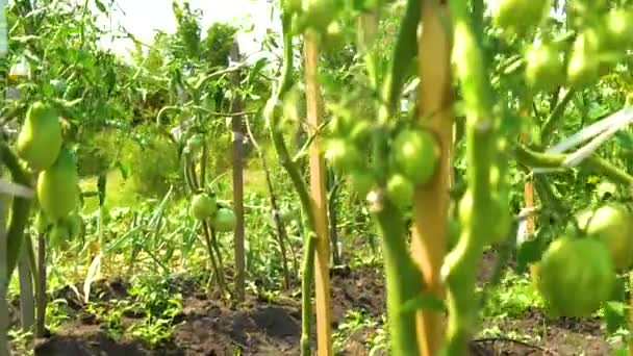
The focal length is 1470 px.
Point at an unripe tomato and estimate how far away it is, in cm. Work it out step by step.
Position in the image: (576, 276)
Edges: (564, 315), (586, 238)
Span in pixels = sqrt((586 - 564)^2 + (315 - 238)^2) = 80 px
Physical span ≈ 6.9 cm
Depth = focal length * physical span / span in pixels = 1470 * 6.9 / 80 = 126.8 cm
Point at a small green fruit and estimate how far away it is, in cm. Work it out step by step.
Position in the image: (58, 186)
Edges: (52, 220), (66, 150)
Span in pixels = sqrt((66 - 52)^2 + (220 - 150)^2) = 71 px
Physical span ≈ 7.3 cm
Depth = focal length * physical span / span in pixels = 1470 * 7.3 / 71 = 151.1 cm
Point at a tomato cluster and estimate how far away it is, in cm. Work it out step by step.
Position in the image: (51, 172)
Edges: (35, 102), (66, 239)
Span in pixels = sqrt((66 - 35)^2 + (239 - 102)^2) = 140 px
Physical span ≈ 14.4 cm
Depth = focal length * physical span / span in pixels = 1470 * 14.4 / 140 = 151.2 cm
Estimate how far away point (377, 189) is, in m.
1.215
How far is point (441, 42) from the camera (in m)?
1.213
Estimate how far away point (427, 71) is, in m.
1.220
